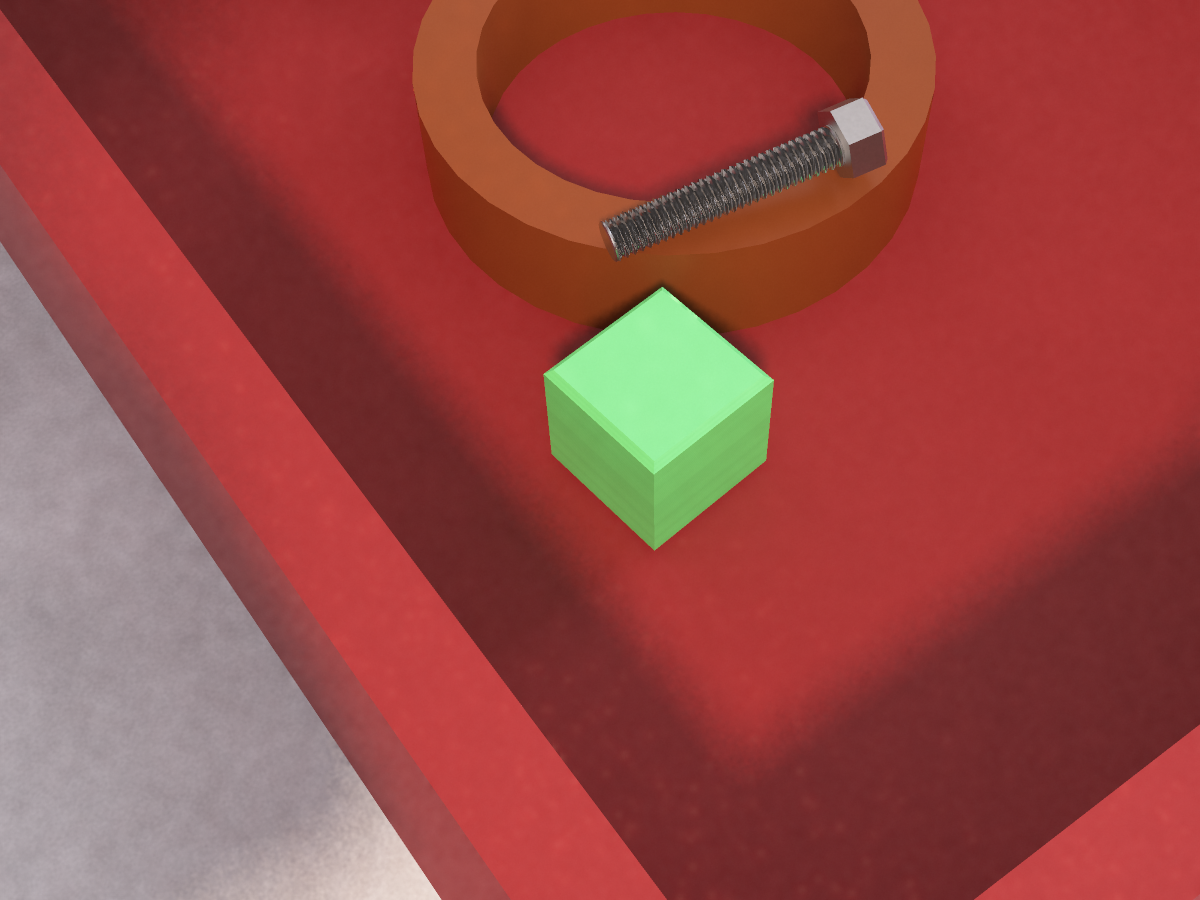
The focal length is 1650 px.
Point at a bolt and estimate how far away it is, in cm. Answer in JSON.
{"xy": [755, 179], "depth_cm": 28.9}
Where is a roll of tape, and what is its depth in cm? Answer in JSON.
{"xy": [709, 261], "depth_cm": 29.3}
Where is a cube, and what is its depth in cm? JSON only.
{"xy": [658, 416], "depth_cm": 26.9}
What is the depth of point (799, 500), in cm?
29.1
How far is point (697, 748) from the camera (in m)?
0.266
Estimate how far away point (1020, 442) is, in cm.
29.6
